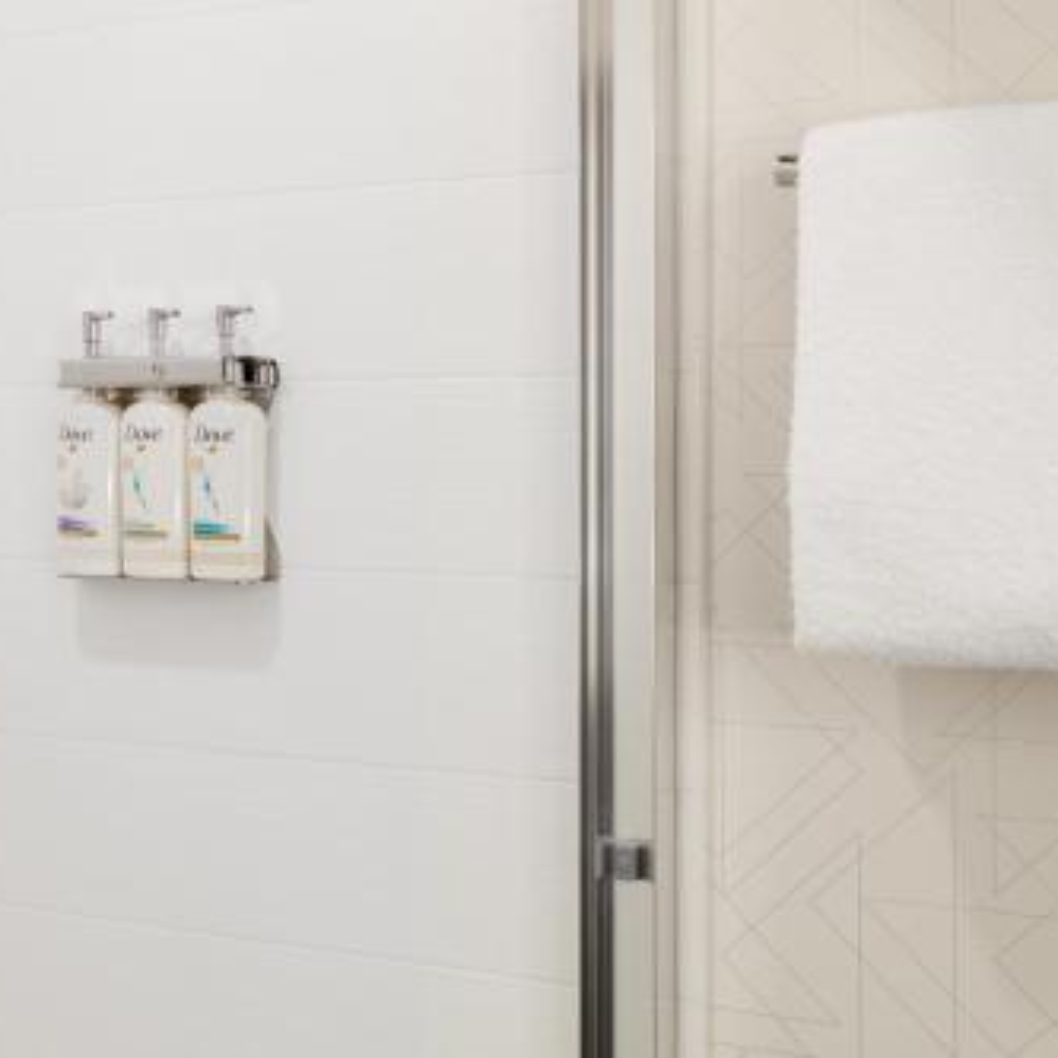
Q: How far away does the three-bottle dispenser sit from the point where this was shot? Use metres.
A: 2.2 metres
Q: How far away does the wall-mounted dispenser bracket sit from the point where this was shot? Use metres.
A: 2.2 metres
Q: How far away does point <710, 614> sit from the point where this was shot? Use metres.
A: 2.1 metres
Q: How far away does the terrycloth towel @ <1021, 386> sit from the point where this was shot? Use metres.
A: 1.9 metres
Q: How far away does point <100, 338> sit from the point where this was shot? Use metres.
A: 2.3 metres
Q: How far away does point <1034, 370> sit from the point where this was shot? Use metres.
A: 1.9 metres
Q: From where this photo was taken, how far away is point <262, 684>? Use metres.
A: 2.2 metres
